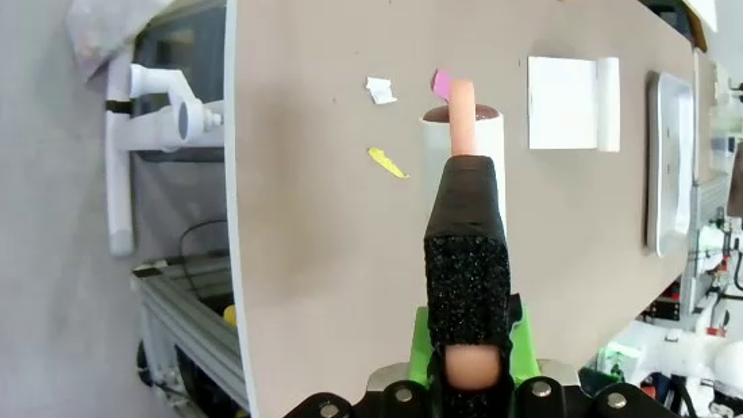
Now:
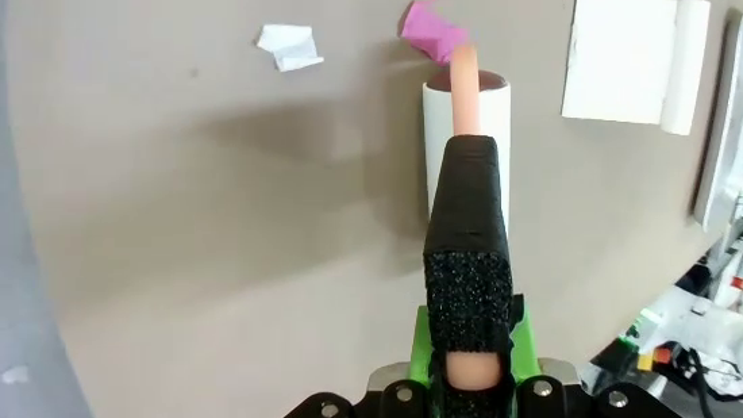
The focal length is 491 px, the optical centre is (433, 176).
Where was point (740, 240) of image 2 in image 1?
[709, 295]
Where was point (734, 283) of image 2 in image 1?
[709, 332]
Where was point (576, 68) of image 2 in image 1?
[534, 115]
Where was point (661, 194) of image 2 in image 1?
[614, 221]
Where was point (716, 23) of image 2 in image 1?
[636, 82]
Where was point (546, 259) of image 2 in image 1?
[533, 257]
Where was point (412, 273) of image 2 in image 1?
hidden
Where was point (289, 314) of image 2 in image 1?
[378, 266]
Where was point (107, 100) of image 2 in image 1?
[289, 109]
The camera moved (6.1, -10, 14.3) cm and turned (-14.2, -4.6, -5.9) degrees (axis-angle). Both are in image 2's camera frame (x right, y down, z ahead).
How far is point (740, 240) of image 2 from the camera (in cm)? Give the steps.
Match in image 1: (709, 295)
Lens distortion: too large to triangulate
Estimated depth: about 211.4 cm
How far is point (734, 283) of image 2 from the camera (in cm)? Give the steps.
Match in image 1: (709, 332)
Lens distortion: too large to triangulate
Estimated depth: about 196.5 cm
